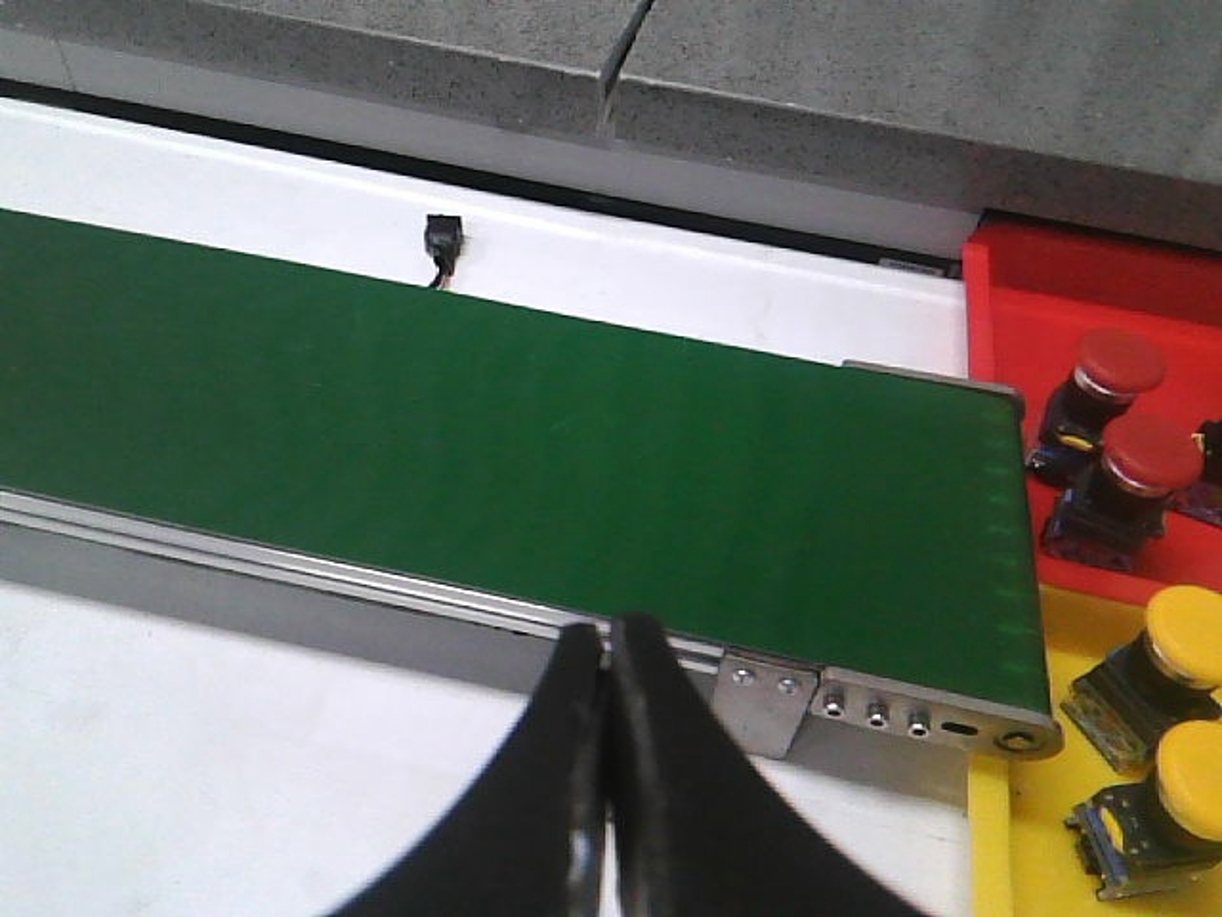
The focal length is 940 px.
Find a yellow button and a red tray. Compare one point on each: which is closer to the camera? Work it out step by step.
Yellow button: at (1190, 749), depth ≈ 29.7 cm
Red tray: at (1045, 285), depth ≈ 55.7 cm
Compare the depths: 29.7 < 55.7
Answer: yellow button
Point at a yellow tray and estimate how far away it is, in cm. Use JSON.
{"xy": [1028, 874], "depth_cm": 34.5}
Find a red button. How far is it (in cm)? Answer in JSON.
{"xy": [1121, 362], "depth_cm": 41.3}
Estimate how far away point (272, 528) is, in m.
0.341
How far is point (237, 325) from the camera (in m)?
0.409
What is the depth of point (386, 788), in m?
0.354
